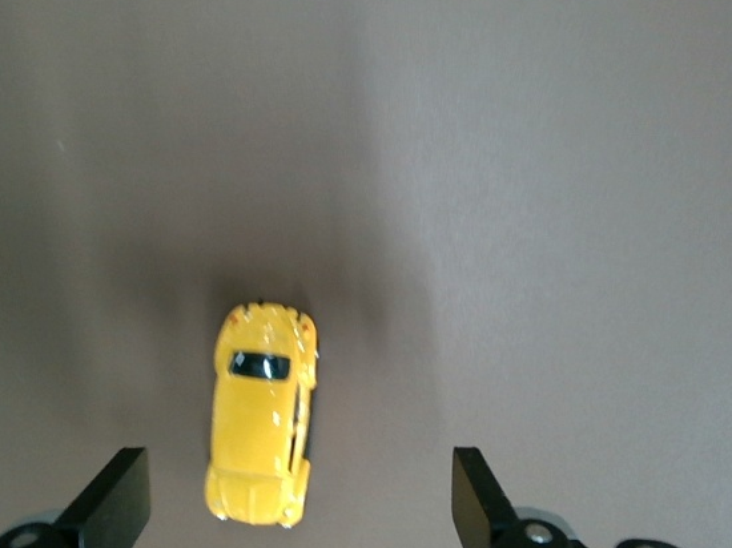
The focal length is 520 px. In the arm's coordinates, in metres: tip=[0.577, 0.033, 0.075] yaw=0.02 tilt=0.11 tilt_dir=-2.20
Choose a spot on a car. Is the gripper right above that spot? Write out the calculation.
Car: pixel (261, 418)
Spot straight below the gripper: (324, 362)
Offset right in the image ≈ -0.023 m
Offset up in the image ≈ -0.011 m
Image right, in the arm's axes = (cos(yaw), sin(yaw)) = (cos(0.02), sin(0.02)) = (1.000, 0.020)
Image up, in the arm's axes = (-sin(yaw), cos(yaw)) = (-0.020, 1.000)
Move = offset right × image right + offset up × image up = -0.023 × (1.000, 0.020) + (-0.011) × (-0.020, 1.000) = (-0.023, -0.011) m
Target = tip + move = (0.577, 0.033) + (-0.023, -0.011) = (0.554, 0.022) m
Length of the move = √((-0.023)² + (-0.011)²) = 0.025 m
Lined up (within 0.02 m)? 0.025 ≥ 0.02, so no
